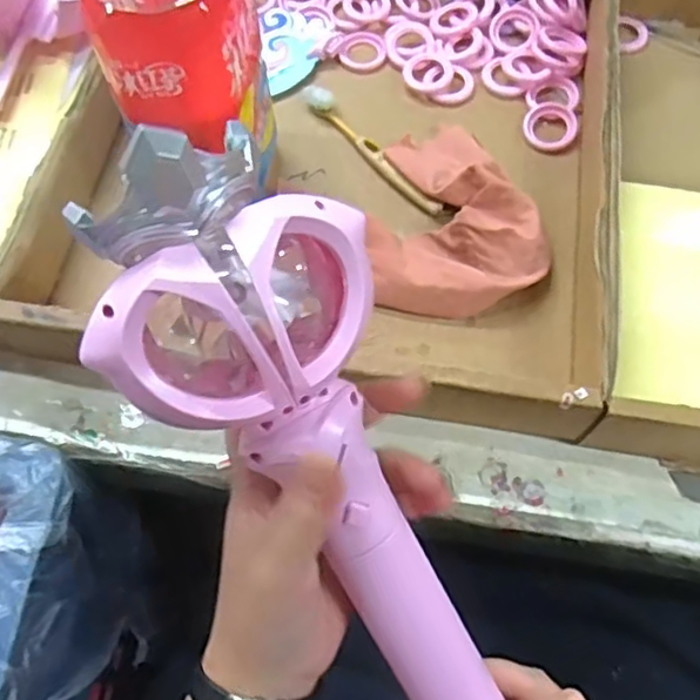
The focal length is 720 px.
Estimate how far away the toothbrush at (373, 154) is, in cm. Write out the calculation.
Edges: (306, 87), (438, 218)
Real span across the view ≈ 13.1 cm
Apparent span = sqrt((438 - 306)^2 + (218 - 87)^2) = 186 px
Distance from the camera = focal length * real span / apparent span = 720 * 13.1 / 186 = 50.7 cm
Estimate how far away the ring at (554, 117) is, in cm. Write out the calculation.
Edges: (522, 127), (579, 127)
Real span across the view ≈ 4.1 cm
Apparent span = 579 - 522 = 57 px
Distance from the camera = focal length * real span / apparent span = 720 * 4.1 / 57 = 51.8 cm
